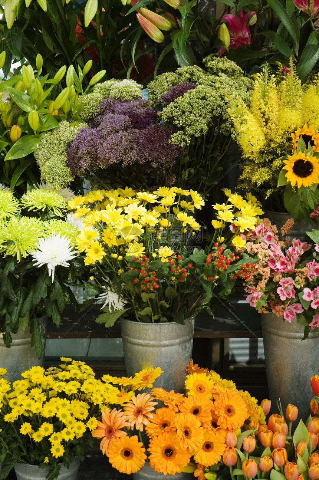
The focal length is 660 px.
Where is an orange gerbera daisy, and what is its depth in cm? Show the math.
Pixel: (168, 453)
Edge pixels: (156, 436), (180, 472)
Apparent span = √((180 − 156)² + (472 − 436)²) = 43 px
Real span ≈ 10.6 cm
Distance from the camera = focal length × real span ÷ apparent span = 660 × 10.6 ÷ 43 = 162.7 cm
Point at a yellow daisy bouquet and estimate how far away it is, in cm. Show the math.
Pixel: (150, 254)
Edge pixels: (68, 204), (225, 296)
Apparent span = √((225 − 68)² + (296 − 204)²) = 182 px
Real span ≈ 49.1 cm
Distance from the camera = focal length × real span ÷ apparent span = 660 × 49.1 ÷ 182 = 178.1 cm
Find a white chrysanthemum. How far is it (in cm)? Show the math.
Pixel: (53, 252)
Edge pixels: (34, 259), (71, 246)
Apparent span = √((71 − 34)² + (259 − 246)²) = 39 px
Real span ≈ 10.1 cm
Distance from the camera = focal length × real span ÷ apparent span = 660 × 10.1 ÷ 39 = 170.9 cm
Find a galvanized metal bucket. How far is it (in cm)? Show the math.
Pixel: (158, 349)
Edge pixels: (121, 329), (186, 365)
Apparent span = √((186 − 121)² + (365 − 329)²) = 74 px
Real span ≈ 20.6 cm
Distance from the camera = focal length × real span ÷ apparent span = 660 × 20.6 ÷ 74 = 183.7 cm
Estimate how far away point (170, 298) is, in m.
1.792
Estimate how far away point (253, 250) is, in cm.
180.5
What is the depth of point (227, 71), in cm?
195.8
